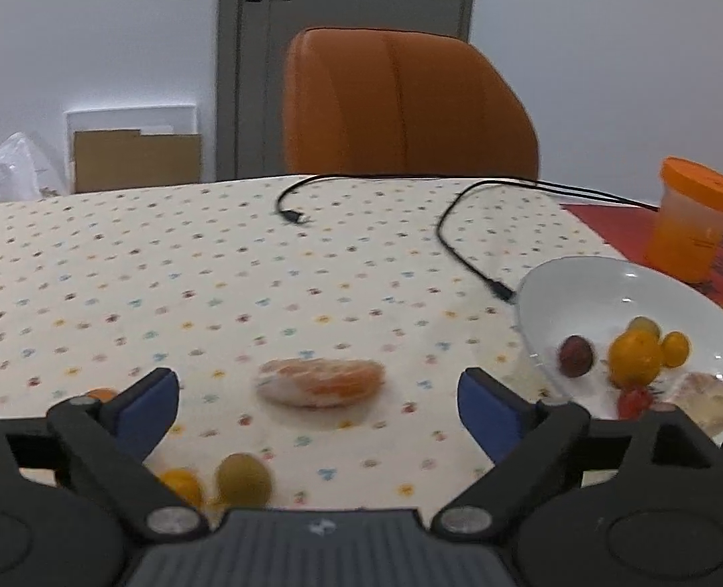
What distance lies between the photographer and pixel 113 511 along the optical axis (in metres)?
0.06

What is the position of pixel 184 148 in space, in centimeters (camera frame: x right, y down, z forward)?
(-58.1, -47.5, 152.1)

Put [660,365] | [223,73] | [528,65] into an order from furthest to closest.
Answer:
1. [223,73]
2. [528,65]
3. [660,365]

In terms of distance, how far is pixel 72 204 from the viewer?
43.3cm

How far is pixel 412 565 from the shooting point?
0.178 ft

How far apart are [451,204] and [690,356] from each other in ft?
0.95

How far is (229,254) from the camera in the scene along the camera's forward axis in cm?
38.6

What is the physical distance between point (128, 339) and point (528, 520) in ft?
0.94

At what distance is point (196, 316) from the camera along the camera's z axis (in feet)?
1.05

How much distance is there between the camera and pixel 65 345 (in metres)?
0.28

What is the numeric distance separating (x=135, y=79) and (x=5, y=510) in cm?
169.2

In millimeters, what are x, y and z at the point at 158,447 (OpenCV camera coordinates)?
(-101, 80, 229)

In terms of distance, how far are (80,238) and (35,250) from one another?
43mm

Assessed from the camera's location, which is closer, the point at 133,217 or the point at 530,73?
the point at 133,217

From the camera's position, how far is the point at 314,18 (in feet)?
4.78

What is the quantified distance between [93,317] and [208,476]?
0.503 feet

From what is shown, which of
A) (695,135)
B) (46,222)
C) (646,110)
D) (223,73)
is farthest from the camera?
(223,73)

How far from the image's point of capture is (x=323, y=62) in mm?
582

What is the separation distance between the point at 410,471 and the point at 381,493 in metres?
0.02

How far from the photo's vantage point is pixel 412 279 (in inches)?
15.25

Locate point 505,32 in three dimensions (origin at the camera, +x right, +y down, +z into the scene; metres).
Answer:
(0.483, -0.833, 1.414)

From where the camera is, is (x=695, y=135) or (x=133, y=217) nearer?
(x=133, y=217)

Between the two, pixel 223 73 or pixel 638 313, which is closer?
pixel 638 313
